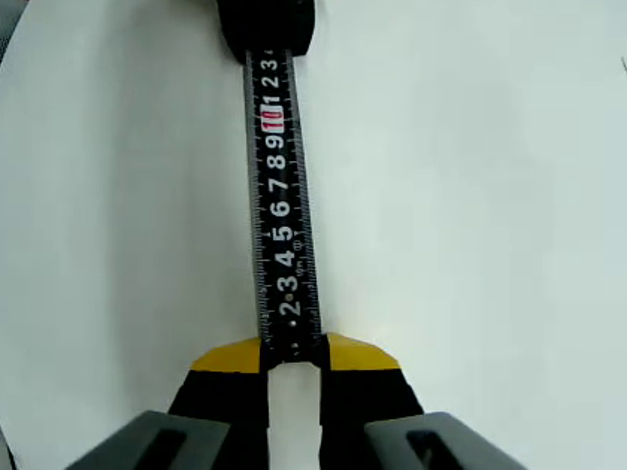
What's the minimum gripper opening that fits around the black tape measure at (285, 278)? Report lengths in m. Maybe 0.023 metres.
